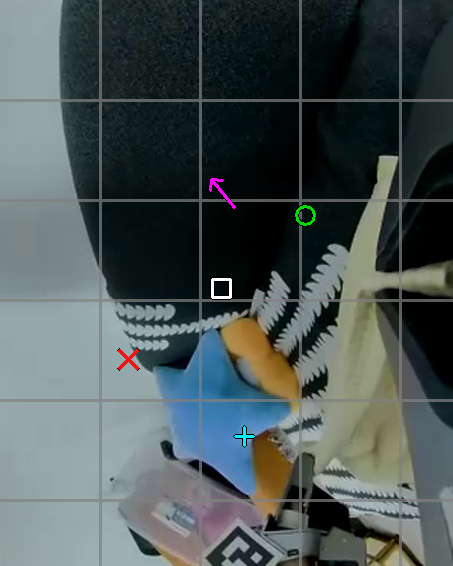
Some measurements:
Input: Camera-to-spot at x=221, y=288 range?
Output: 406 millimeters.
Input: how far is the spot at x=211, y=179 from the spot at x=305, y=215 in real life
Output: 125 millimeters.
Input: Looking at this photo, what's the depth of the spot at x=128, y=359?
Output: 638 millimeters.
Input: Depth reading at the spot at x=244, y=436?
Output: 406 millimeters.
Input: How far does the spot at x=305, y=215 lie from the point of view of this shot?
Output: 271 millimeters.
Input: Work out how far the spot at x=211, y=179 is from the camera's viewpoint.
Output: 251 millimeters.
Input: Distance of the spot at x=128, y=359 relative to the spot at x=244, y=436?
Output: 405 millimeters.
